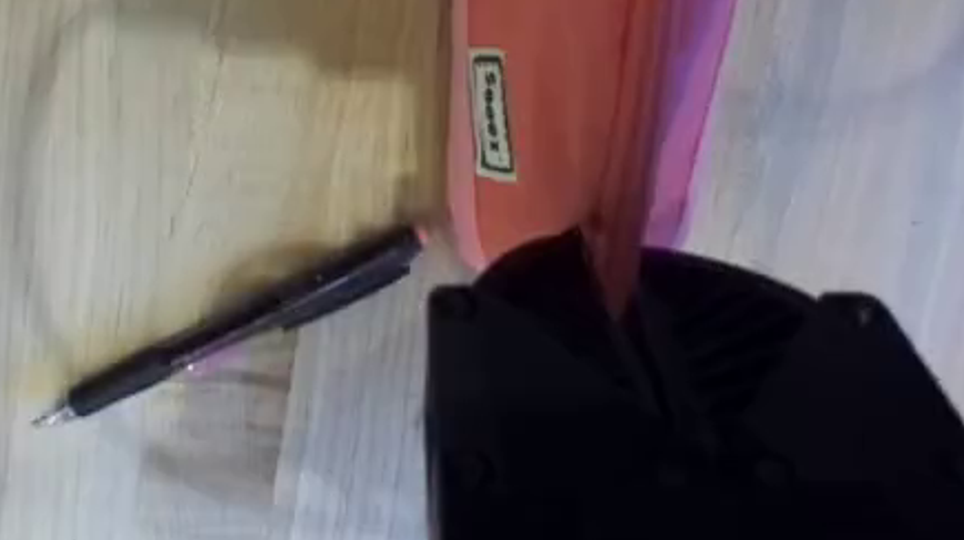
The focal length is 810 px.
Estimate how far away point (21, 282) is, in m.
0.270
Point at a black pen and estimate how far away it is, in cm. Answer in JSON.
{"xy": [366, 268], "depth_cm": 26.5}
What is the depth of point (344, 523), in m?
0.285
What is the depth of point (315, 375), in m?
0.277
